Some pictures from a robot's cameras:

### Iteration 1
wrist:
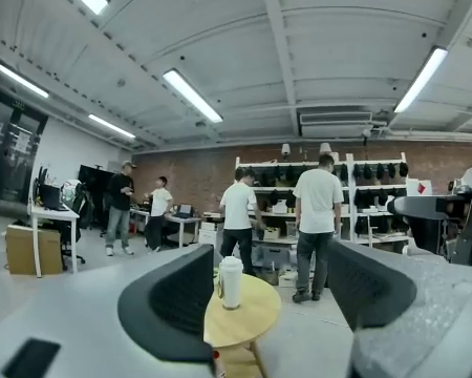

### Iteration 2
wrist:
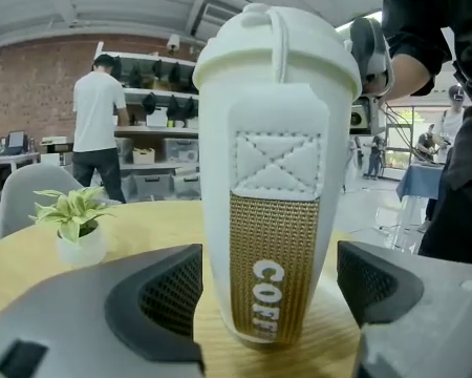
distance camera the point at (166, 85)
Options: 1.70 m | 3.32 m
1.70 m
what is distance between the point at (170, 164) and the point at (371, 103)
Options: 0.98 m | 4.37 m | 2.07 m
2.07 m
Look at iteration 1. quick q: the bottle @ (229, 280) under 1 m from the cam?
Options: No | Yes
Yes
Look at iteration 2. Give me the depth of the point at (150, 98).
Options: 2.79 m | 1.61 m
1.61 m
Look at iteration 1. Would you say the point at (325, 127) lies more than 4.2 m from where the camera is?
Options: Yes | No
No
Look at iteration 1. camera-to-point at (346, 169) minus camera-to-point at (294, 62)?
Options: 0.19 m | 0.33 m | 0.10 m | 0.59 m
0.59 m
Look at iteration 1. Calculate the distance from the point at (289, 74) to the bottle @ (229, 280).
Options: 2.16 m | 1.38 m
2.16 m
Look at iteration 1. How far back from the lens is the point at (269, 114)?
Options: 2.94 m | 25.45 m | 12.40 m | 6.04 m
2.94 m
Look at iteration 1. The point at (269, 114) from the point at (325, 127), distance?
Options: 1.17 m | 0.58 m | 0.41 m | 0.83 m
1.17 m
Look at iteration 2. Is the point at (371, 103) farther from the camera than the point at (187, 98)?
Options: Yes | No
No
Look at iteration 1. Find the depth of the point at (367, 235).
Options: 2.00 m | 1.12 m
2.00 m
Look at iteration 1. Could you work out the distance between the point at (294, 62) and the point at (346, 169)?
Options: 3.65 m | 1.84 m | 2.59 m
1.84 m
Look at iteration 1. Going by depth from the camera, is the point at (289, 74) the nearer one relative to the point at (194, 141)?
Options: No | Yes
Yes
